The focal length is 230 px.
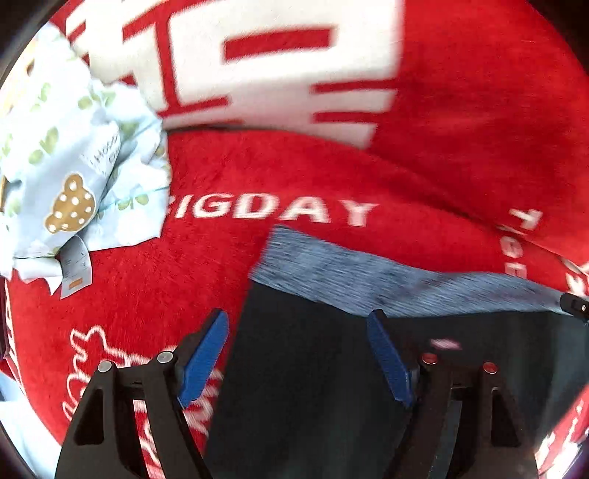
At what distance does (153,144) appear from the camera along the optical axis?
0.541 ft

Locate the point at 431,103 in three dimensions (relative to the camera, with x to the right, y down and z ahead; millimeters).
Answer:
(102, -110, 121)

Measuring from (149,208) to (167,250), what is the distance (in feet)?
0.12

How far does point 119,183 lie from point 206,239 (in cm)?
10.5

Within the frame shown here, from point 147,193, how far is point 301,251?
134 millimetres

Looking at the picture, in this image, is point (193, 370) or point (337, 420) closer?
point (193, 370)

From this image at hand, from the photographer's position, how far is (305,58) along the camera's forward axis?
117mm

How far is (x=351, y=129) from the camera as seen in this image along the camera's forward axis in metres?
0.17

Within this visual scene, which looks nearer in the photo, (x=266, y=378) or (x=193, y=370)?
(x=193, y=370)

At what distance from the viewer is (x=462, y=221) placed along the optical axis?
0.19 meters

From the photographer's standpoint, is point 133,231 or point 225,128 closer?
point 133,231

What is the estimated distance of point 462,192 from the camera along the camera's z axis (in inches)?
7.00

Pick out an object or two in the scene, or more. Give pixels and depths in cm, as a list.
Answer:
- red blanket [460, 129]: 12.6 cm

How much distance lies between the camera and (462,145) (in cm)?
13.9

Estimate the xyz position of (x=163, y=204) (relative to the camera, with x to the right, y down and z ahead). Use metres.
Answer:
(-0.108, -0.037, 0.160)

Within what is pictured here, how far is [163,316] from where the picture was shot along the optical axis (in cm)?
13.7

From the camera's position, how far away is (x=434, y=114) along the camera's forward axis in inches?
5.05

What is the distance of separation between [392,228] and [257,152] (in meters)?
0.13
